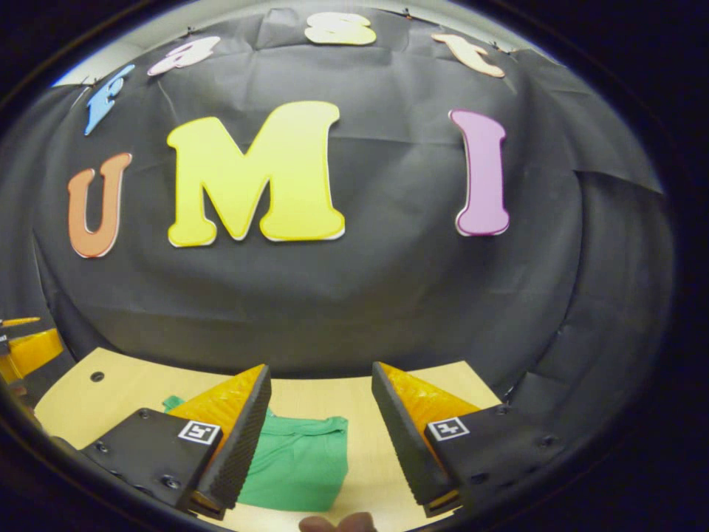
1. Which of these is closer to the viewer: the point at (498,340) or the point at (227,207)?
point at (227,207)
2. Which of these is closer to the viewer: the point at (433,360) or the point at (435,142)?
point at (435,142)
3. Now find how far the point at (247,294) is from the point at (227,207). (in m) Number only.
0.188
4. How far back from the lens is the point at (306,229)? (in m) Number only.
0.399
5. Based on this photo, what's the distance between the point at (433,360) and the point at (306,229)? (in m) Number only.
0.472
